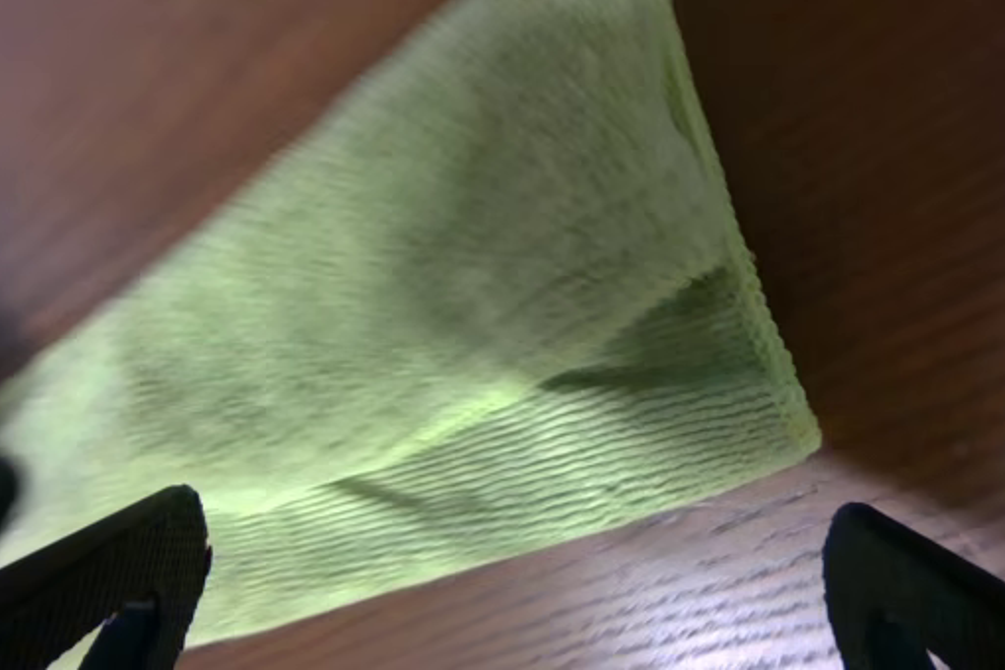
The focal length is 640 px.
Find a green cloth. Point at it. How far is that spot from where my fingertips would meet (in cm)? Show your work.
Where the fingertips would meet: at (511, 547), depth ≈ 9.5 cm
Green cloth: at (446, 361), depth ≈ 15.5 cm
Ahead = object depth − fingertip depth = 15.5 − 9.5 = 6.0 cm
Right of the fingertips ≈ -1.6 cm
Down from the fingertips ≈ -2.3 cm
Straight-line distance = √(ahead² + right² + down²) = √(6.0² + (-1.6)² + (-2.3)²) = 6.6 cm
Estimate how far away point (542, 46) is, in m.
0.139
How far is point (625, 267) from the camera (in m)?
0.135
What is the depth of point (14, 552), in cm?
21.9
